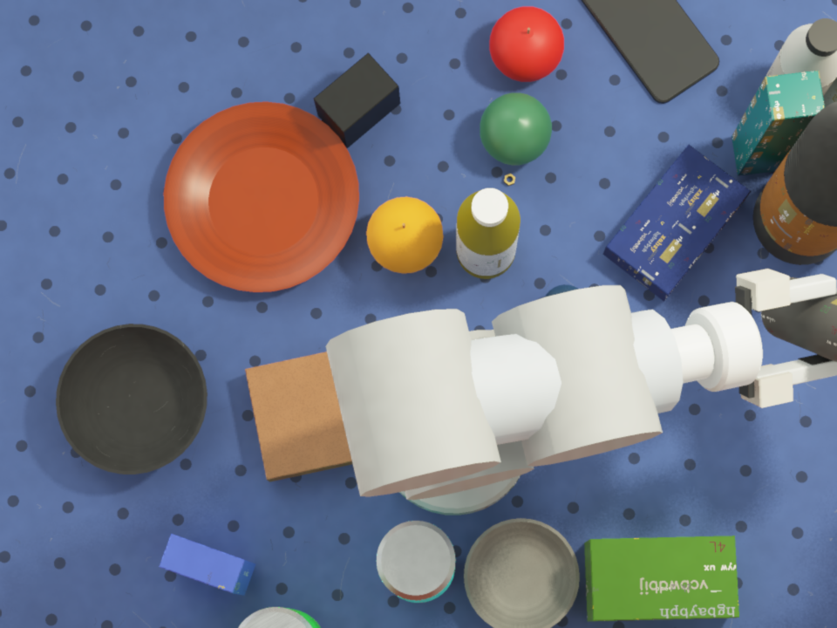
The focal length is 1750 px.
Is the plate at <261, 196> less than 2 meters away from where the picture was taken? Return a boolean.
True
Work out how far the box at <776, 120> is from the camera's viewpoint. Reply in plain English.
Close to 1.5 meters.
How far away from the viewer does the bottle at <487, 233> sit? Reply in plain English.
It's about 1.5 meters away.
